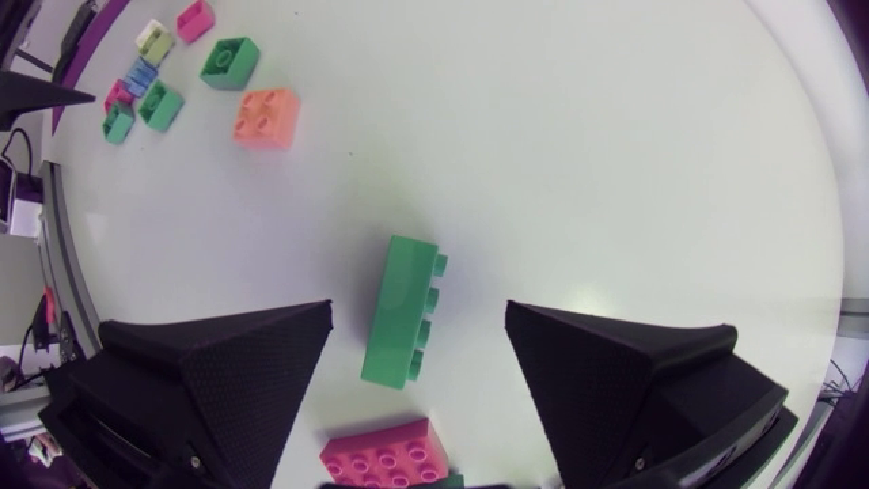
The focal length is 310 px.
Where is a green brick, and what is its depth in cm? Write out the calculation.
Location: (414, 262)
Opposite edges: (376, 307), (422, 318)
Apparent size = √((422 − 376)² + (318 − 307)²) = 47 px
True size ≈ 1.9 cm
Distance from the camera = focal length × true size ÷ apparent size = 310 × 1.9 ÷ 47 = 12.5 cm
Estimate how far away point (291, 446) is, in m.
0.146
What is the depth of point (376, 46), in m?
0.164
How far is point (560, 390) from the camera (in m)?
0.072
